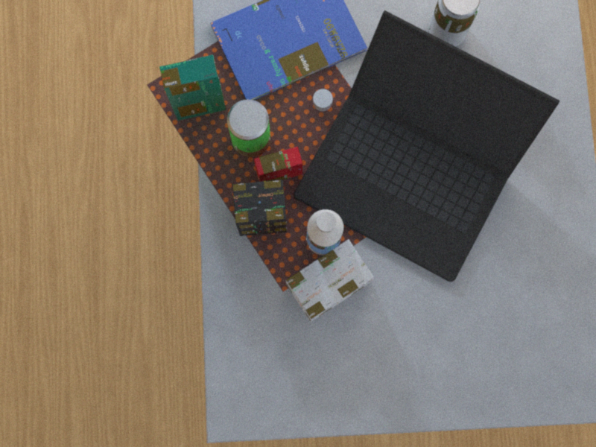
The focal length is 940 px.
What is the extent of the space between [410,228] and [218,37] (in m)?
0.467

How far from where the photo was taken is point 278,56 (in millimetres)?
1616

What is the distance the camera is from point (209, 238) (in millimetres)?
1574

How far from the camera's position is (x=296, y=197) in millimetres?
1574

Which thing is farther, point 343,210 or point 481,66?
point 343,210

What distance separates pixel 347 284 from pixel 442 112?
1.066ft

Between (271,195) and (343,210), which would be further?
(343,210)

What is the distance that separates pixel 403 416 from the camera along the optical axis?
59.93 inches

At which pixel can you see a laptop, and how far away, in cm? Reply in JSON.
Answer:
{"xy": [423, 146], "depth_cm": 159.0}

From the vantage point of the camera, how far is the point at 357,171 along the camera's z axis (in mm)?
1582

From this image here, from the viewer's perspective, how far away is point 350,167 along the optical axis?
158.2 centimetres

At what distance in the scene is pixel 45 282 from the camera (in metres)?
2.434

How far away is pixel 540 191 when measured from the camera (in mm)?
1589

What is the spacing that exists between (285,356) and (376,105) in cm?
45.0

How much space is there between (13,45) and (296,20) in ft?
3.970

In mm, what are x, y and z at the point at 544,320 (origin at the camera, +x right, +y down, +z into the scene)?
(409, 161, 1551)

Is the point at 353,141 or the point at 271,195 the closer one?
the point at 271,195

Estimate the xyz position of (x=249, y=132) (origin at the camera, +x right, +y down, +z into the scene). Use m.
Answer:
(-0.076, -0.144, 1.480)
